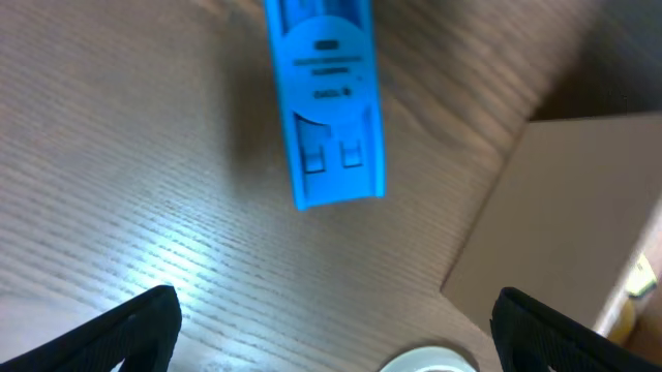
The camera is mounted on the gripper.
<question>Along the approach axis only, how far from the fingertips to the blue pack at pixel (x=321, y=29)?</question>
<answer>11.2cm</answer>
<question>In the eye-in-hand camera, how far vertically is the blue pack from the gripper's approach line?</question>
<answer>up by 6.9cm</answer>
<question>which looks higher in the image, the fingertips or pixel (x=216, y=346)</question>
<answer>the fingertips</answer>
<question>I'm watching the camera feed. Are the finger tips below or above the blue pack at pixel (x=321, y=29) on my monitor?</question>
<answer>below</answer>
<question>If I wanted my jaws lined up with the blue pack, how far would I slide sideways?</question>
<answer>left by 0.6cm</answer>
